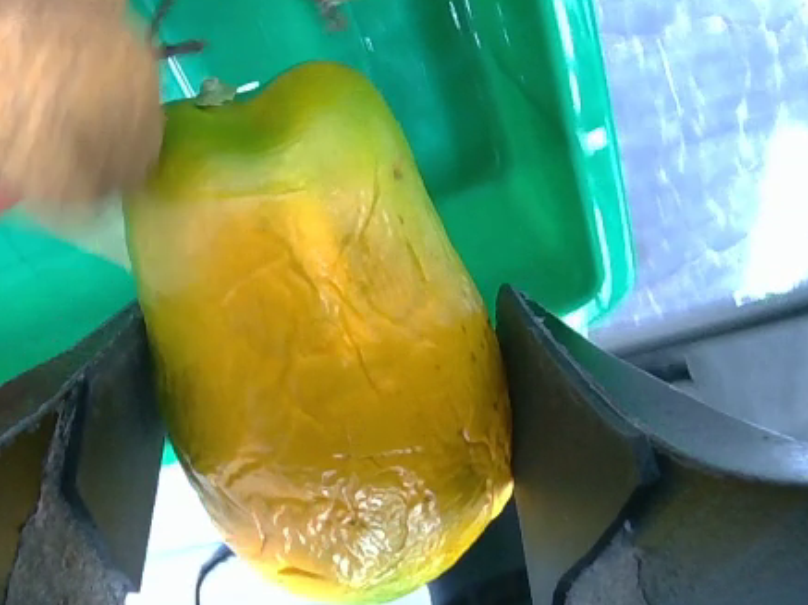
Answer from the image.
**I'd like the real length of the yellow fruit located at (333, 398), please.
(1) 8 cm
(2) 5 cm
(3) 14 cm
(4) 3 cm**
1

**How broad is the yellow fruit located at (333, 398)?
(1) 3 cm
(2) 5 cm**
2

**Estimate the distance from the camera to the yellow fruit located at (333, 398).
(1) 19 cm
(2) 34 cm
(3) 6 cm
(4) 11 cm**
4

